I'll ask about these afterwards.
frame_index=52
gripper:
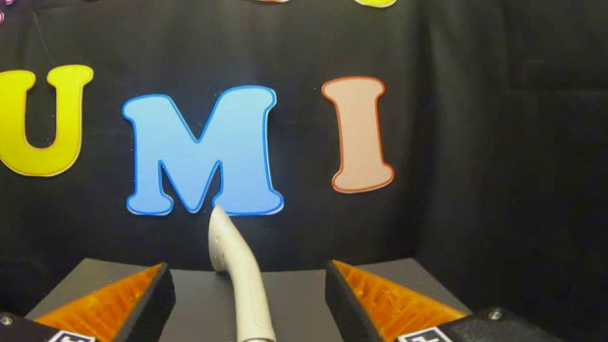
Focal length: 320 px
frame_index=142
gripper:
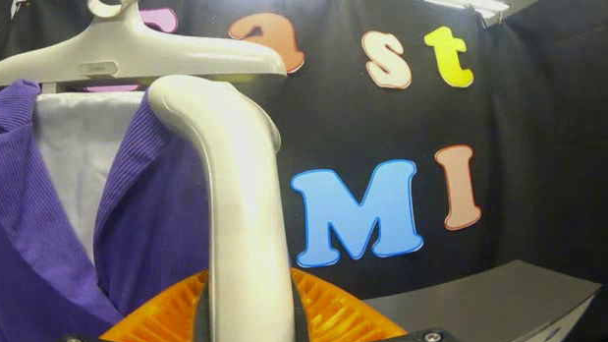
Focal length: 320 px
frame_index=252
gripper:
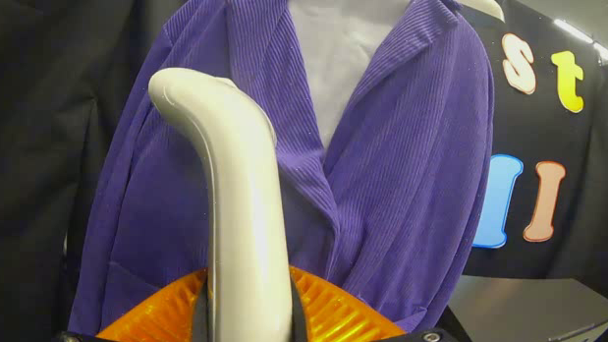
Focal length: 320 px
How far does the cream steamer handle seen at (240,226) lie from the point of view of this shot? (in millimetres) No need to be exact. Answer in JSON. {"answer_mm": 118}
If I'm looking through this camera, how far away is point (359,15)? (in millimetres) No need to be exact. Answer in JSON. {"answer_mm": 274}
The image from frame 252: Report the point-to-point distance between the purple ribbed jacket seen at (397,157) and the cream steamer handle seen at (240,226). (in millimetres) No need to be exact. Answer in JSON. {"answer_mm": 178}
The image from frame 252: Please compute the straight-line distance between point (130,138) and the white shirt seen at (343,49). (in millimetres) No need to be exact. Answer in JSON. {"answer_mm": 214}
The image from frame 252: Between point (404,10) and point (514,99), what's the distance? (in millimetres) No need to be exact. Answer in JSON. {"answer_mm": 816}
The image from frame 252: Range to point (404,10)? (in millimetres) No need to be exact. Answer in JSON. {"answer_mm": 271}
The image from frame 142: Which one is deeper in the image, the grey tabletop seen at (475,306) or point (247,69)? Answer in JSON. {"answer": "grey tabletop seen at (475,306)"}
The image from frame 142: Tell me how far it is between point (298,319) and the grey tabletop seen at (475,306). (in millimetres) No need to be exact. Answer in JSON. {"answer_mm": 580}
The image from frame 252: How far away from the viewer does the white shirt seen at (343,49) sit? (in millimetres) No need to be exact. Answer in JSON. {"answer_mm": 273}
